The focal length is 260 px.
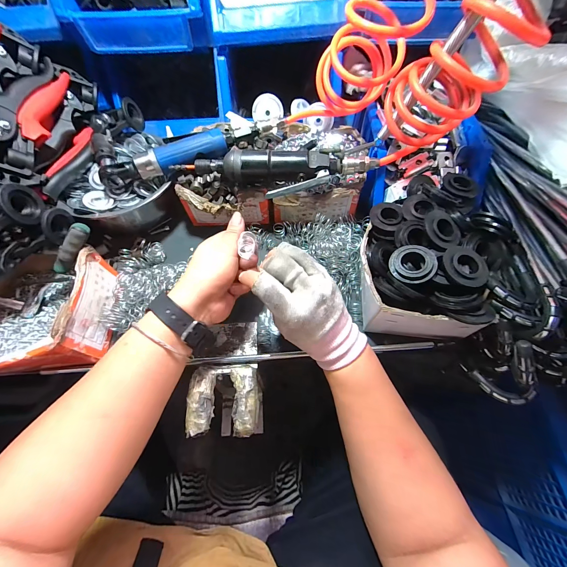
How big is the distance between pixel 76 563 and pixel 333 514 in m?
0.324

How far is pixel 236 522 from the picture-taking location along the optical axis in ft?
1.417

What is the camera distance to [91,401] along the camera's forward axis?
0.717 feet

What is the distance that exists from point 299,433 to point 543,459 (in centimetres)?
55.9

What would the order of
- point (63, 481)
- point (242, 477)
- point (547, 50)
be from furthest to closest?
point (242, 477) → point (547, 50) → point (63, 481)

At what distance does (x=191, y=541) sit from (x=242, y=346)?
1.045 ft

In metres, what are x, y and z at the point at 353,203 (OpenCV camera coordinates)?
(0.106, -0.120, 0.396)

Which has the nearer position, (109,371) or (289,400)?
(109,371)

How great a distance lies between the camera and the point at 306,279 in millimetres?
243

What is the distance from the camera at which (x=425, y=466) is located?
25.7 cm

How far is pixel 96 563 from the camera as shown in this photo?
1.098 ft

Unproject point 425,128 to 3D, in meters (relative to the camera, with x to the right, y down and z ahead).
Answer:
(0.164, -0.179, 0.302)

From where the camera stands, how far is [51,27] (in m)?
0.392

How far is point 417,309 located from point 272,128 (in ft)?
1.063

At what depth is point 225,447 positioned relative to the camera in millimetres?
770

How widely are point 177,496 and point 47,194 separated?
0.558m

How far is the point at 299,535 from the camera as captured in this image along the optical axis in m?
0.357

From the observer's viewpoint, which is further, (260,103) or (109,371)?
(260,103)

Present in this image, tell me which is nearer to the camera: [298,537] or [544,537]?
[298,537]

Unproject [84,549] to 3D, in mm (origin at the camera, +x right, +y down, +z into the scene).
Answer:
(-253, 339, 334)

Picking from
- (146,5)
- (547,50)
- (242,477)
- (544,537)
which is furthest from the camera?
(242,477)

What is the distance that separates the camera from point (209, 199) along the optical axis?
39.1 centimetres

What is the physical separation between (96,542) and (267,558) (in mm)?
227
